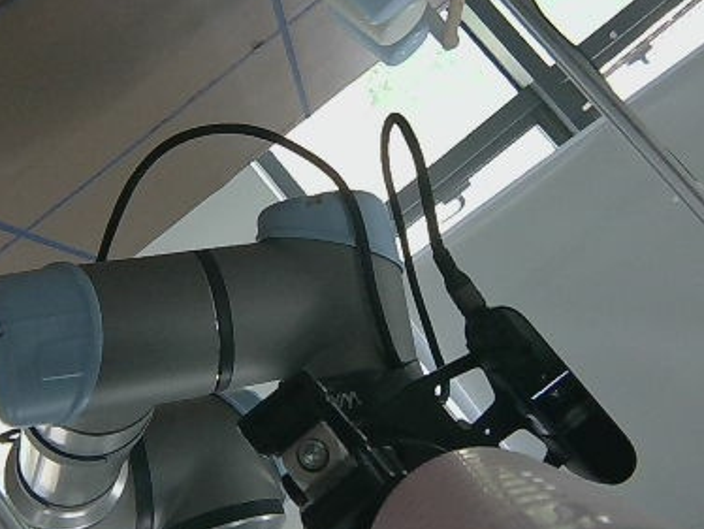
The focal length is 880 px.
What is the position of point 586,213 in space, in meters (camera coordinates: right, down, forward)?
(0.708, -0.155, 2.681)

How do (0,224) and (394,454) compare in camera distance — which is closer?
(394,454)

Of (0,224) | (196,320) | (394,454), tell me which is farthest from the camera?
(0,224)

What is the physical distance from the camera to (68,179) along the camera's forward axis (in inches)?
38.53

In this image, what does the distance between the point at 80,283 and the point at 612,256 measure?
95.26 inches

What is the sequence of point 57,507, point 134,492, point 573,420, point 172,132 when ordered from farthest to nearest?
point 172,132
point 134,492
point 57,507
point 573,420

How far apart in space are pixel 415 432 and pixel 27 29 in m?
0.487

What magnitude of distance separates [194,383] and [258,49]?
671 mm

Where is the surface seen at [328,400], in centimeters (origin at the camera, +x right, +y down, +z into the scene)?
(-0.8, 4.5, 29.2)

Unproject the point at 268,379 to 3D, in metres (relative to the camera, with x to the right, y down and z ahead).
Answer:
(-0.046, 0.063, 0.483)

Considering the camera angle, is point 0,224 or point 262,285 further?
point 0,224

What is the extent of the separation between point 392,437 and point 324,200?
0.541 feet

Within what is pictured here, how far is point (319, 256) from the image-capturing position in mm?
482

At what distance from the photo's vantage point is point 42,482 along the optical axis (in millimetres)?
556

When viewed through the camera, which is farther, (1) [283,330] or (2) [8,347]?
(1) [283,330]

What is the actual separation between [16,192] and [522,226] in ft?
6.457

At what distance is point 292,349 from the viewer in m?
0.472

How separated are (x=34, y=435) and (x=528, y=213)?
2.304 m

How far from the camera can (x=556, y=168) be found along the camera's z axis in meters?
2.693

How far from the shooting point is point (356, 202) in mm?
495

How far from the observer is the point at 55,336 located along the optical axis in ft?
1.365

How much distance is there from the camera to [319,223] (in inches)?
19.25

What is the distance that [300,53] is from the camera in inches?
45.29
